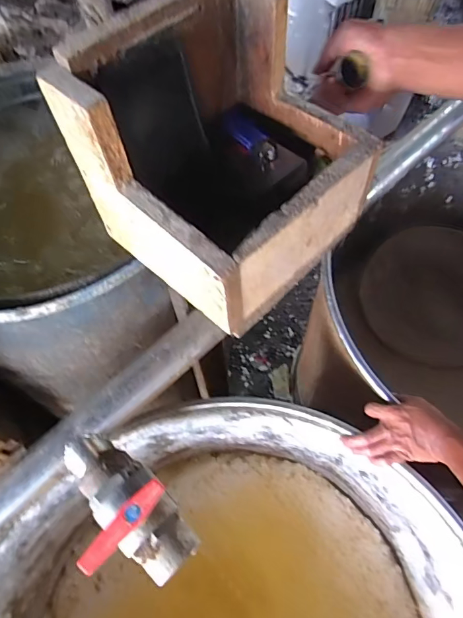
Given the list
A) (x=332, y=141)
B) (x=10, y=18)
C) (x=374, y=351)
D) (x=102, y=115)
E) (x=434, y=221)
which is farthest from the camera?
(x=10, y=18)

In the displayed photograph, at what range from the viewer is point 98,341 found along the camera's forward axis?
27.28 inches

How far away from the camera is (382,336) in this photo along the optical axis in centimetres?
113.9

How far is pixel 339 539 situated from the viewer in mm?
893

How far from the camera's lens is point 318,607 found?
84.5 cm

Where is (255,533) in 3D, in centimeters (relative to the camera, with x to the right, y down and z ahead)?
(5.6, 49.9, 92.7)

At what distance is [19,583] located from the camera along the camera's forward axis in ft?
2.447

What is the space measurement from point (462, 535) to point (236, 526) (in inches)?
19.50

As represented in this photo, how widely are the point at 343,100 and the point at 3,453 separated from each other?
0.840 metres

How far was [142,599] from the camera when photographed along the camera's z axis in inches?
33.78

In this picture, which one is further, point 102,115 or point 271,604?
point 271,604

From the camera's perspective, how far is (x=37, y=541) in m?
0.757

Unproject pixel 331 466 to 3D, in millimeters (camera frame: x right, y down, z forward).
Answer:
(208, 329, 865)

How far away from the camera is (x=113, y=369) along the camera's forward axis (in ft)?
2.510

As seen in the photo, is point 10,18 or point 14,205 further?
point 10,18

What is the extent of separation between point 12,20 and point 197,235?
2.599 m

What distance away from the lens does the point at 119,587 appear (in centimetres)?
86.4

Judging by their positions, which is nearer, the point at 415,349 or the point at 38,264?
the point at 38,264

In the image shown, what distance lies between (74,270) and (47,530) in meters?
0.468

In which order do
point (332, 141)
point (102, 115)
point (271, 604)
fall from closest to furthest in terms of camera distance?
point (102, 115)
point (332, 141)
point (271, 604)

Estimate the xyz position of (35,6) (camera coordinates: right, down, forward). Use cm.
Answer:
(-101.2, -156.7, 234.3)

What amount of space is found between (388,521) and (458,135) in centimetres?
87.9

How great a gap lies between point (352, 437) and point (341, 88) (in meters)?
0.490
